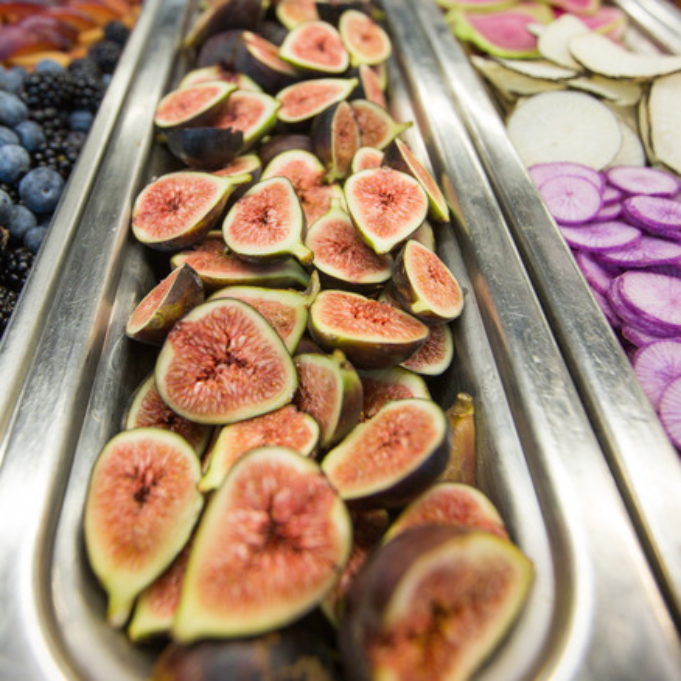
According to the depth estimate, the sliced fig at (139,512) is 141 millimetres from the camera.
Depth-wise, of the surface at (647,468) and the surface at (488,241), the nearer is the surface at (647,468).
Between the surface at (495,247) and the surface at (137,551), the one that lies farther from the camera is the surface at (495,247).
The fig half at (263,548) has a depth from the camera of 131 millimetres.
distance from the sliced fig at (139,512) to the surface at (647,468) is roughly 120 millimetres
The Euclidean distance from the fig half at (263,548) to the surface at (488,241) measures 124 millimetres.
